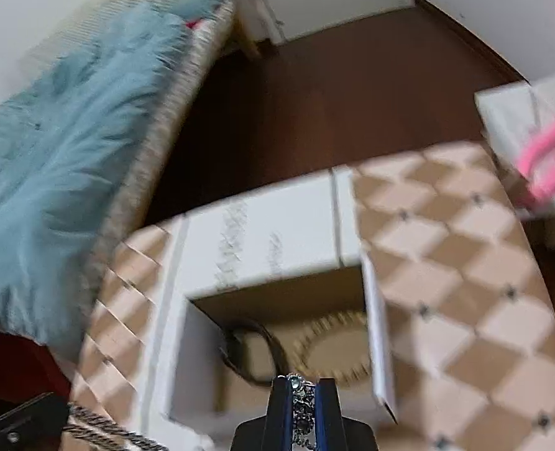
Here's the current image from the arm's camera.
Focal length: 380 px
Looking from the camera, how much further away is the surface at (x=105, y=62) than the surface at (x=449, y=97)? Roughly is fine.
27 cm.
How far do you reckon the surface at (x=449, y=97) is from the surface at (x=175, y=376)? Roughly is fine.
136 cm.
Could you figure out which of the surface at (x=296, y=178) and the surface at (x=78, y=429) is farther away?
The surface at (x=296, y=178).
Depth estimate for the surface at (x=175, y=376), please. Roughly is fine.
31 cm.
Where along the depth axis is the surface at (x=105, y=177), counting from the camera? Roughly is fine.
71 cm.
